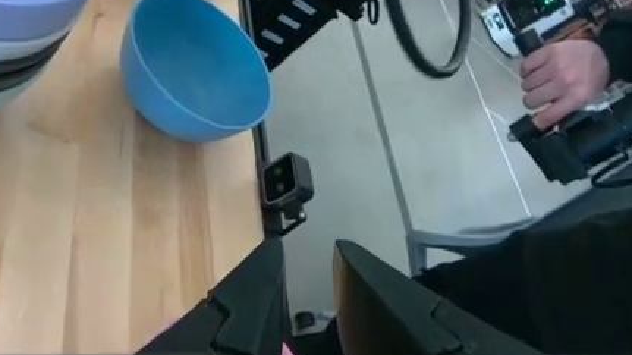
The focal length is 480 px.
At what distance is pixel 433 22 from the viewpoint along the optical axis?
4030 millimetres

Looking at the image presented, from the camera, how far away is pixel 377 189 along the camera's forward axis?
235.8 cm

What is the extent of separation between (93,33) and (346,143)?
195.9 centimetres

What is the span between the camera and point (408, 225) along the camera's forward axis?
2.429 metres

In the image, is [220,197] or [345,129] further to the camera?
[345,129]

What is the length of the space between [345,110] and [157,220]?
214.0cm

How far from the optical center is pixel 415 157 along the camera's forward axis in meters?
2.800

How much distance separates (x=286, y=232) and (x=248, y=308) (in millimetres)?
416

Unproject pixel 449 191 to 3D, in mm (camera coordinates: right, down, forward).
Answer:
(783, 83, 2921)

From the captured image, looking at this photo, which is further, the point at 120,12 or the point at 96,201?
the point at 120,12

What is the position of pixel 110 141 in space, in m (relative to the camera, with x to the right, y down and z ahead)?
(-0.175, -0.031, 0.388)

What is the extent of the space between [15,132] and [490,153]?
367.5 cm

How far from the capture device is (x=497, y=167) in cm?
365.8

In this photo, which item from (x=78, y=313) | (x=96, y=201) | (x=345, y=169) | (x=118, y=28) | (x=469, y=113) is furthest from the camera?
(x=469, y=113)

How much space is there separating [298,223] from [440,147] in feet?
9.046

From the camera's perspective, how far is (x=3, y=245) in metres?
0.293

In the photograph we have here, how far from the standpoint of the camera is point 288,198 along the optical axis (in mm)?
463

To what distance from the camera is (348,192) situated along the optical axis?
2.178m

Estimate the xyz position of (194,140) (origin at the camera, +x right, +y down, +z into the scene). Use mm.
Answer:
(-106, -33, 405)

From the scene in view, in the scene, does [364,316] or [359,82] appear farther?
[359,82]

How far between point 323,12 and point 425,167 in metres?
2.106

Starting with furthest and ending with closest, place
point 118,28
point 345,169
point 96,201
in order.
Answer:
point 345,169 > point 118,28 > point 96,201

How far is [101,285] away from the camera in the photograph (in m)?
0.330
